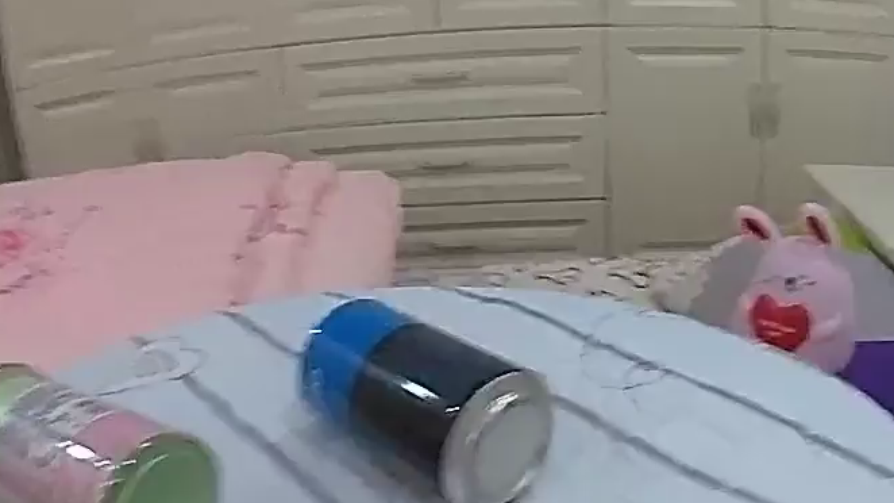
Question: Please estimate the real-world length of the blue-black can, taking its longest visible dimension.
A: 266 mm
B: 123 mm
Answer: B

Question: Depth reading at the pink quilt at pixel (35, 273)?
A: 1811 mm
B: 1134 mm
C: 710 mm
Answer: B

